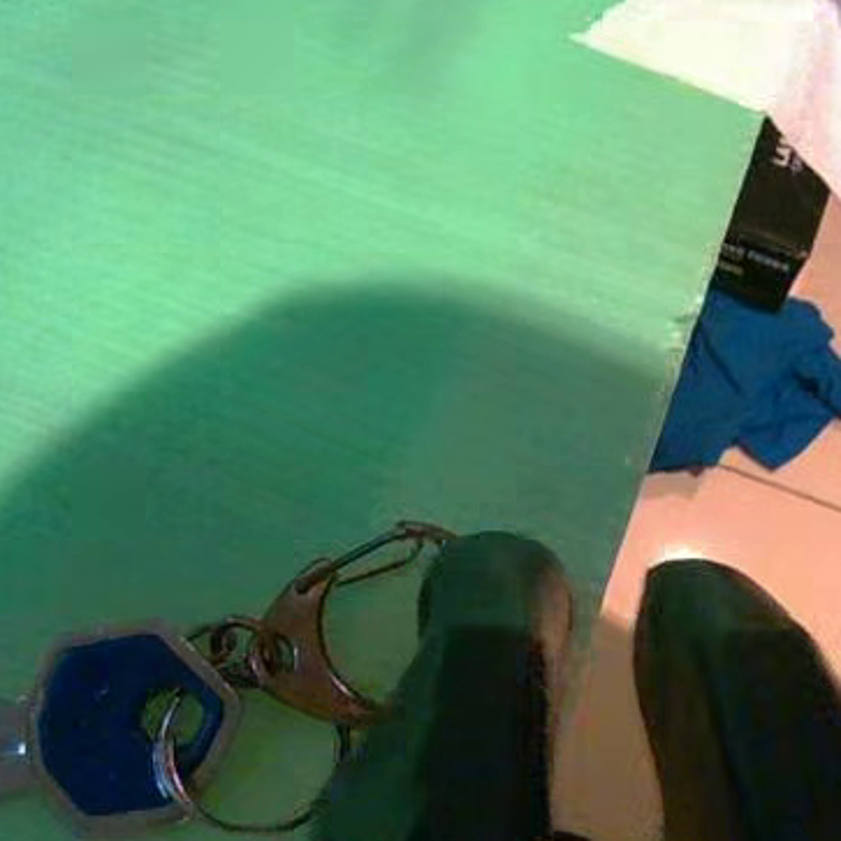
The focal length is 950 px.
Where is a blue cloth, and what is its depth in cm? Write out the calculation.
Pixel: (765, 381)
Edges: (762, 461), (779, 311)
Span in pixels = √((779 - 762)² + (461 - 311)²) = 151 px
Real span ≈ 13.6 cm
Depth = focal length × real span / span in pixels = 950 × 13.6 / 151 = 85.6 cm
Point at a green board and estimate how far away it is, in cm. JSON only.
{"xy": [200, 265], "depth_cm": 14.0}
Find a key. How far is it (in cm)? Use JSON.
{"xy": [77, 740], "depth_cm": 10.6}
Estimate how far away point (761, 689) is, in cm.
7.4
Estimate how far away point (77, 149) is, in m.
0.147
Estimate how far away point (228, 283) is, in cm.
13.9
